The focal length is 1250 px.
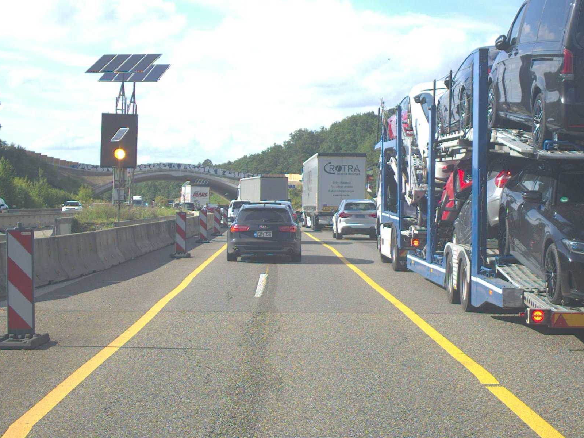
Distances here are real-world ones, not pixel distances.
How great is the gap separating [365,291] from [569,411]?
1158 centimetres

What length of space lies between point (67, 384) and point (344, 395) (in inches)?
91.2

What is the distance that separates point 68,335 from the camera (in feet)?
45.5

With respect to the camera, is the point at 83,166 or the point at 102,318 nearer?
the point at 83,166

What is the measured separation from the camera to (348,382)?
34.5 feet

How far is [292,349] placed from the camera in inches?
506

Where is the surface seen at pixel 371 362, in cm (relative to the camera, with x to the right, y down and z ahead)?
(75, 135, 1185)

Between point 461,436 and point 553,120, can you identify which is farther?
point 553,120

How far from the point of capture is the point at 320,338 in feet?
45.7

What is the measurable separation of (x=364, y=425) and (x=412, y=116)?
17.8 metres

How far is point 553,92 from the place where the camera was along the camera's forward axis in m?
13.8

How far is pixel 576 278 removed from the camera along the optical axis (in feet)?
41.7

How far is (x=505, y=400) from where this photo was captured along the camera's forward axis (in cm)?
966

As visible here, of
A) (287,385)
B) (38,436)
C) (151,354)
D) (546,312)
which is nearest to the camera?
(38,436)

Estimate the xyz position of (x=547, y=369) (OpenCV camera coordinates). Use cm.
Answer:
(238, 139, 1164)

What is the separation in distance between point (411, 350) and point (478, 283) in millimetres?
4483

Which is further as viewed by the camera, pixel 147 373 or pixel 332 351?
pixel 332 351

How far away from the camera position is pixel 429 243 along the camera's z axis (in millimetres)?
25414

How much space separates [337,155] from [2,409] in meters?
55.8

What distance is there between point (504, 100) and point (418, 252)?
431 inches

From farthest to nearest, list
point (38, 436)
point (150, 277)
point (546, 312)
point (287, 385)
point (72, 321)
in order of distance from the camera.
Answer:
point (150, 277), point (72, 321), point (546, 312), point (287, 385), point (38, 436)

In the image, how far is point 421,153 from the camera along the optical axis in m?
25.6

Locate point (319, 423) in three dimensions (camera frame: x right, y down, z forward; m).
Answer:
(0.19, 1.39, 8.58)
